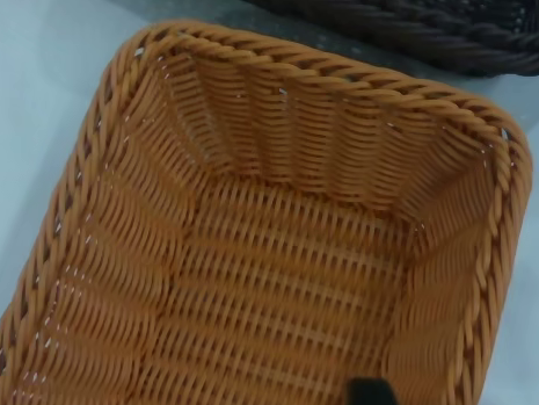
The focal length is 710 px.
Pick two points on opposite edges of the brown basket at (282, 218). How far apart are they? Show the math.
True span ≈ 19.7 cm
Edge pixels: (23, 270), (478, 396)
Apparent span = sqrt((478 - 23)^2 + (396 - 270)^2) = 472 px
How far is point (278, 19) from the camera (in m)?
0.453
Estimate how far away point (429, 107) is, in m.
0.301
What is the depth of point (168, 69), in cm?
34.5
